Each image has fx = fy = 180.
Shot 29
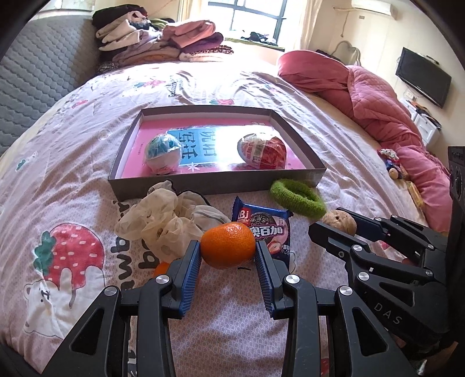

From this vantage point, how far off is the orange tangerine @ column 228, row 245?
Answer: 0.105 meters
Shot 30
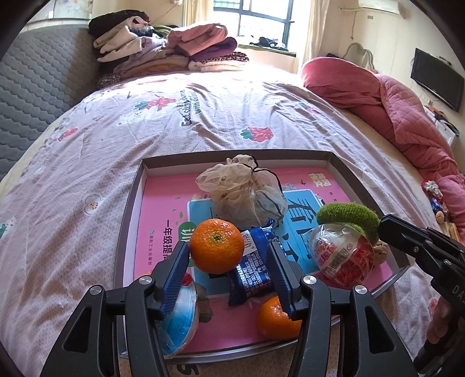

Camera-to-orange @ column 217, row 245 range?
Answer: 0.115 meters
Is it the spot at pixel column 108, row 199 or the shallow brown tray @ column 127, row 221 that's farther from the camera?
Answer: the spot at pixel column 108, row 199
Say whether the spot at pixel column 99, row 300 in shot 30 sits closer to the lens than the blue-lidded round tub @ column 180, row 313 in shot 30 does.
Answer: yep
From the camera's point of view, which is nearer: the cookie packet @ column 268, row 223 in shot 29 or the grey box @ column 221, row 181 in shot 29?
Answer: the cookie packet
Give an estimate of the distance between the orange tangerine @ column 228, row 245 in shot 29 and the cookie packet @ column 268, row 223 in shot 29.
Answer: 0.080 meters
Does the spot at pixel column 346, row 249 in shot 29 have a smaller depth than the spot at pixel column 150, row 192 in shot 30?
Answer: yep
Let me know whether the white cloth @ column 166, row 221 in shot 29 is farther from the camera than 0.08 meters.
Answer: yep
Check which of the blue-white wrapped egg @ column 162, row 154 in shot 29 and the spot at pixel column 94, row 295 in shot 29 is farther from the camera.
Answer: the blue-white wrapped egg @ column 162, row 154 in shot 29
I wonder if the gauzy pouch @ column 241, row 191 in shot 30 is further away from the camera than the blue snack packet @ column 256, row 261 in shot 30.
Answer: yep
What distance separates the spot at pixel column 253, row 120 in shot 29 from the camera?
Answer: 0.381 meters
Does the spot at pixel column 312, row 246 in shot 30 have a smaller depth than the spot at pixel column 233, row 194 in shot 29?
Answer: yep
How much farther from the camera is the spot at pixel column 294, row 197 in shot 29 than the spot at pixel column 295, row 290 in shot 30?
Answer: 0.113 meters
